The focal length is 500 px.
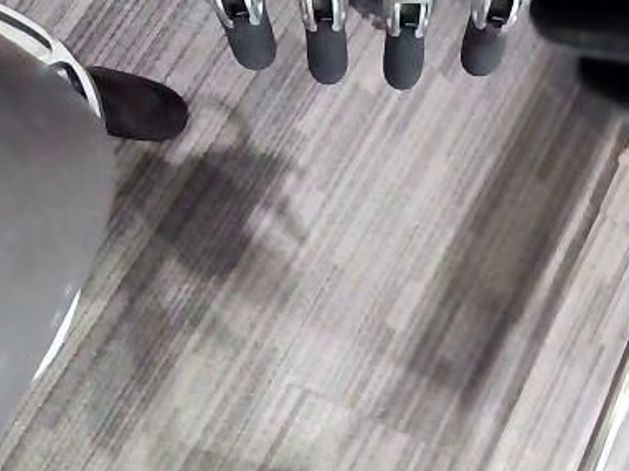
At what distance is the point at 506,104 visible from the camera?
0.696 m

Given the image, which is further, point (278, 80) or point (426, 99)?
point (426, 99)

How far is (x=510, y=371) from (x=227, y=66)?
59.2cm

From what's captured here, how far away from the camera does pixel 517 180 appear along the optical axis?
71.8 centimetres

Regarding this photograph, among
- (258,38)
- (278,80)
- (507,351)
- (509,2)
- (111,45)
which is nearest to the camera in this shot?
(509,2)

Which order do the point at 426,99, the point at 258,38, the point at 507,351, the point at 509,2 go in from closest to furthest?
the point at 509,2
the point at 258,38
the point at 426,99
the point at 507,351

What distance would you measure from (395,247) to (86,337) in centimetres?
37.2

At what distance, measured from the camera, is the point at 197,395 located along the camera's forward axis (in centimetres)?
63.5

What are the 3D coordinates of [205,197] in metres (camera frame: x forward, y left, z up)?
(0.606, 0.123, 0.045)

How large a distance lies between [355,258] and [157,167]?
0.262m

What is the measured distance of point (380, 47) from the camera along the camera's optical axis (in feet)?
2.083

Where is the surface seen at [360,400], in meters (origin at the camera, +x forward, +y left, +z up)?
(0.693, -0.064, -0.219)

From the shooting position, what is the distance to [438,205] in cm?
68.7

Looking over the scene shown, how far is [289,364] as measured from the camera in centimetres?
65.9

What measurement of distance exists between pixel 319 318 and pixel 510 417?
14.12 inches

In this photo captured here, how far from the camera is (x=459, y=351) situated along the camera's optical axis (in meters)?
0.726

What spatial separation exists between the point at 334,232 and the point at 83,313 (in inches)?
11.40

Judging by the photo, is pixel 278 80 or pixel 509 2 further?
pixel 278 80

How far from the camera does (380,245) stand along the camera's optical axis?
0.670 meters

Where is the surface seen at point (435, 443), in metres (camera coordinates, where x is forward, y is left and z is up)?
(0.735, -0.175, -0.298)

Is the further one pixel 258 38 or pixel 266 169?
pixel 266 169

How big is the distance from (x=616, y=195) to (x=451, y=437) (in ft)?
1.533

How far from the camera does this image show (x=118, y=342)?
604 millimetres
